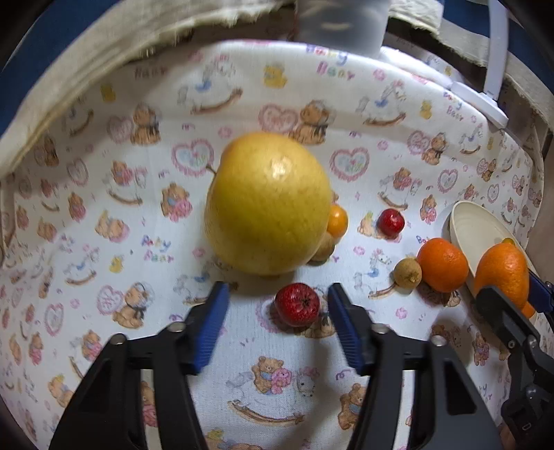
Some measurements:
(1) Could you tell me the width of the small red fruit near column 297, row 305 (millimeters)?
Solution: 27
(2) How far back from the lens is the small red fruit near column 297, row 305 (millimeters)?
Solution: 116
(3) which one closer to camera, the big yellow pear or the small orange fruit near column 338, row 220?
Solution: big yellow pear
